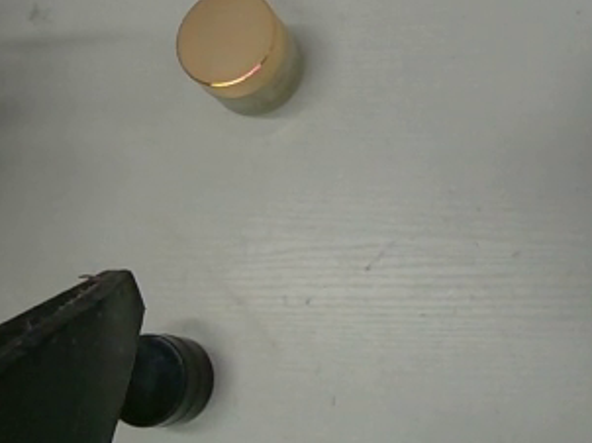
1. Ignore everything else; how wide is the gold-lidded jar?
About 0.069m.
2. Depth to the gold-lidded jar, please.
About 0.393m.
